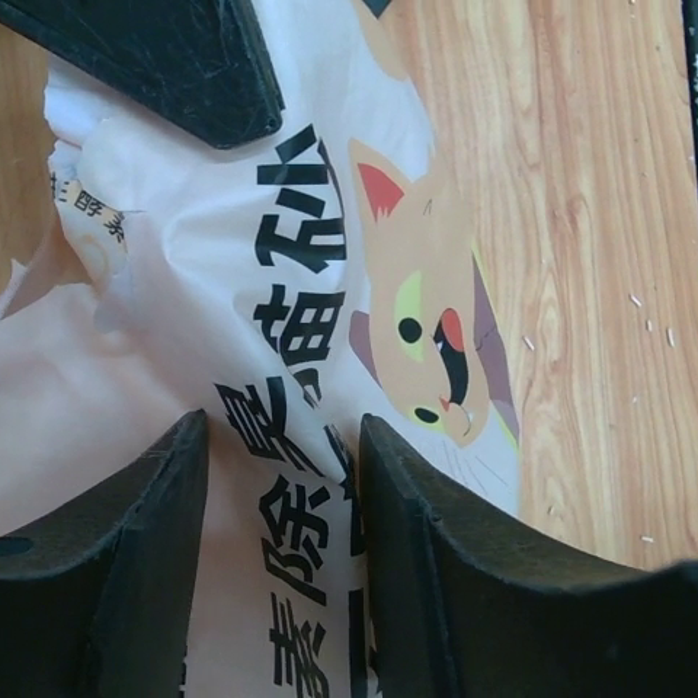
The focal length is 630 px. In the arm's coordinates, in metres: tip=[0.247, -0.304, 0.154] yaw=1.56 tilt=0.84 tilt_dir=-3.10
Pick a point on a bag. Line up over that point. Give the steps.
Bag: pixel (275, 304)
Where the gripper would land: (283, 428)
Error right in the image ≈ 0.000 m
Error up in the image ≈ 0.029 m
Image right, in the arm's axes = (cos(yaw), sin(yaw)) = (cos(1.56), sin(1.56)) = (0.011, 1.000)
Image up, in the arm's axes = (-sin(yaw), cos(yaw)) = (-1.000, 0.011)
Move = error right × image right + error up × image up = 0.000 × (0.011, 1.000) + 0.029 × (-1.000, 0.011) = (-0.029, 0.000) m
Target = tip + move = (0.247, -0.304) + (-0.029, 0.000) = (0.218, -0.304) m
Length of the move = √((-0.029)² + 0.000²) = 0.029 m
Already lined up (within 0.02 m)? 0.029 ≥ 0.02, so no
